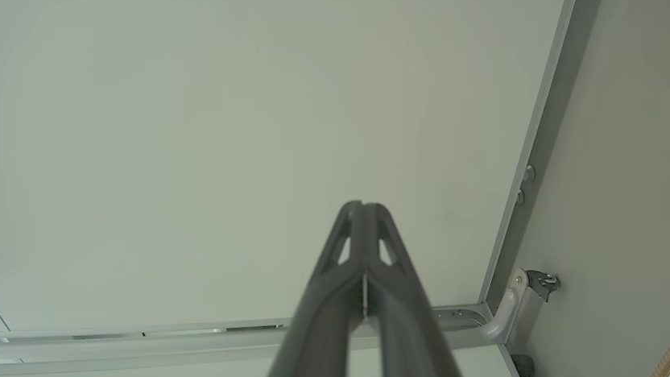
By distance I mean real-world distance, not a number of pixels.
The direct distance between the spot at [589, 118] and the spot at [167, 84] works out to 0.761m.
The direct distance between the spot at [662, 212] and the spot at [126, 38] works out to 0.865m.
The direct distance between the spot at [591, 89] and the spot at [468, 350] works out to 0.641m.
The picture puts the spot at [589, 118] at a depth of 0.718m.
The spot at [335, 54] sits 0.690m from the camera.
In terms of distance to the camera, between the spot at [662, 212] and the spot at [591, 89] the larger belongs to the spot at [591, 89].
